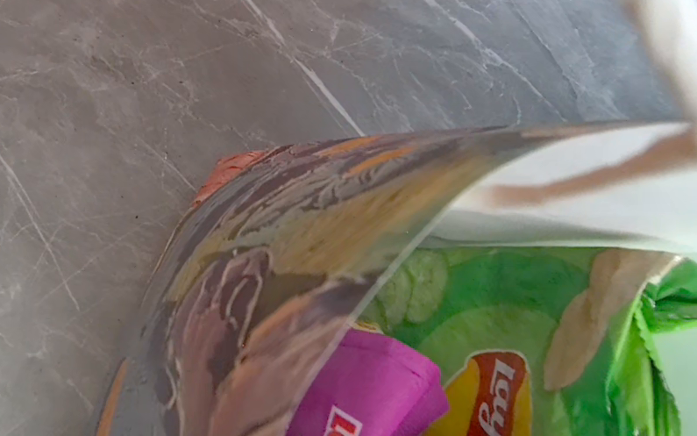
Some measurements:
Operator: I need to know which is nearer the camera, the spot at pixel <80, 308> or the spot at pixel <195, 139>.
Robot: the spot at pixel <80, 308>
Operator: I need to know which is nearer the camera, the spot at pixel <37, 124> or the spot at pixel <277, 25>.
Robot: the spot at pixel <37, 124>
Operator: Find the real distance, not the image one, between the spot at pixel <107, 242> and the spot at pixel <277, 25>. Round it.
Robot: 20 cm
